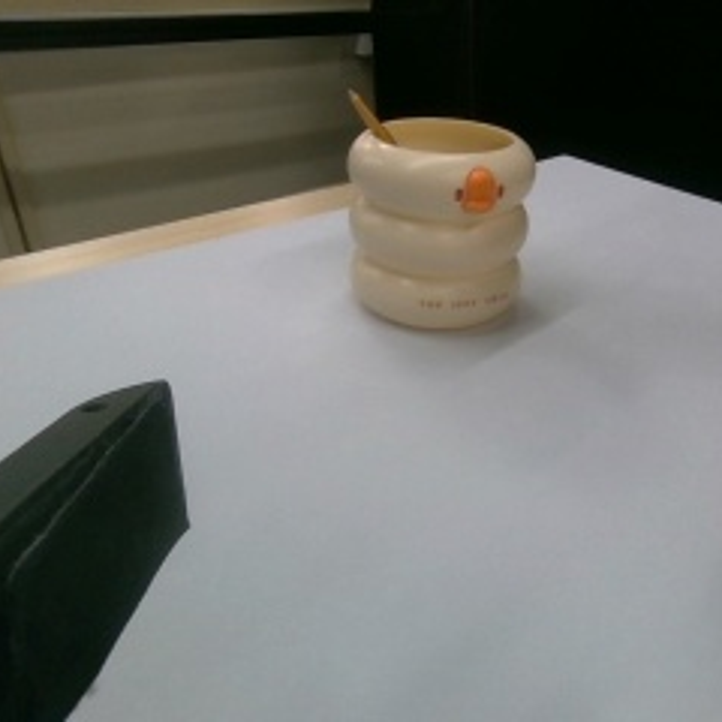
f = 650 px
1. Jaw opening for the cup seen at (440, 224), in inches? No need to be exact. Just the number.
4
